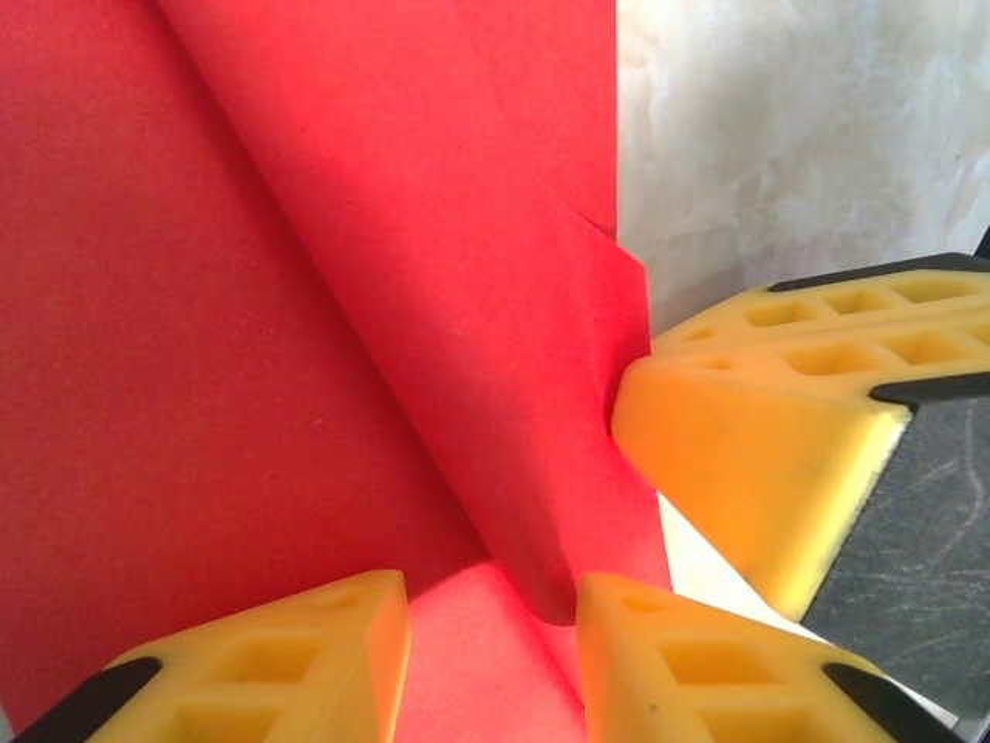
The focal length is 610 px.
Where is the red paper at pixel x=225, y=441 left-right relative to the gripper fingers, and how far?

The horizontal offset in the image from the tool tip to the red paper at pixel x=225, y=441 is 3.3 cm to the left.

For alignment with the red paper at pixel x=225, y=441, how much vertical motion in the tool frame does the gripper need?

The vertical component of the red paper at pixel x=225, y=441's offset from the gripper axis, in the wrist image, is 3.2 cm up.

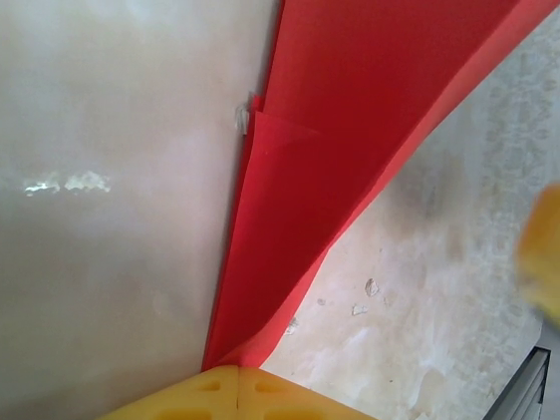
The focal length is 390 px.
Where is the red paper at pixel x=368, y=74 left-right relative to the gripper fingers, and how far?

The horizontal offset in the image from the tool tip to the red paper is 2.7 cm to the right.

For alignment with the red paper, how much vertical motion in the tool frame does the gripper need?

The vertical component of the red paper's offset from the gripper axis, in the wrist image, is 6.8 cm up.

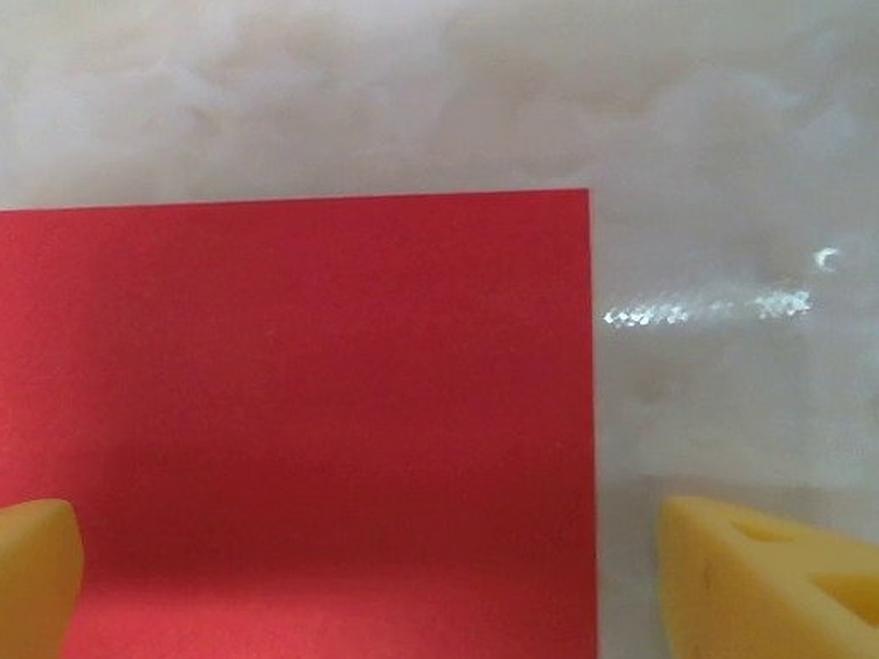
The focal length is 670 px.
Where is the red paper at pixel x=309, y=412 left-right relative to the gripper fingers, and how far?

The horizontal offset in the image from the tool tip to the red paper is 0.8 cm to the left.

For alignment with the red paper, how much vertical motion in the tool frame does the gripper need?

The vertical component of the red paper's offset from the gripper axis, in the wrist image, is 1.2 cm up.

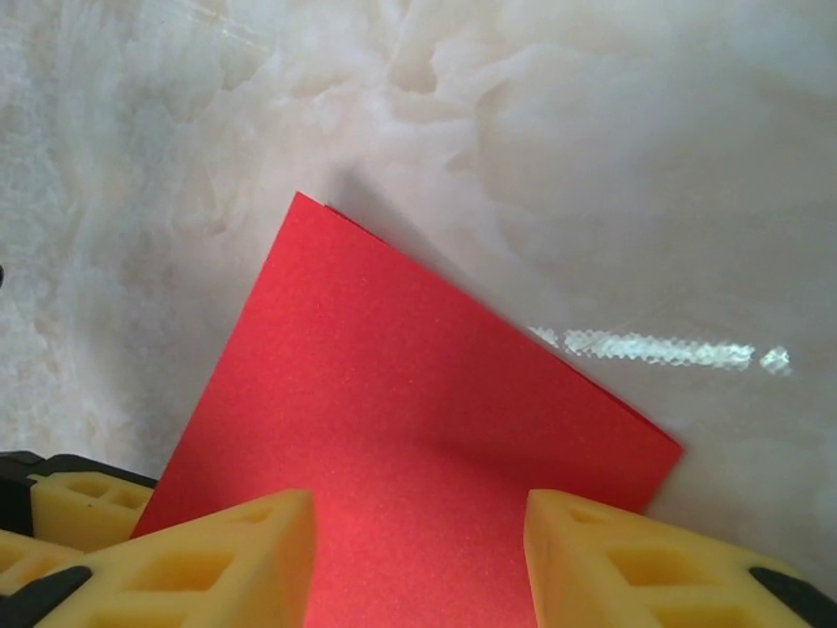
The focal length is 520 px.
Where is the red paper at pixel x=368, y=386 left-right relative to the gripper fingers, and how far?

The horizontal offset in the image from the tool tip to the red paper is 1.1 cm to the left.

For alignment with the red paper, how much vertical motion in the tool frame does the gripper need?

The vertical component of the red paper's offset from the gripper axis, in the wrist image, is 1.2 cm up.

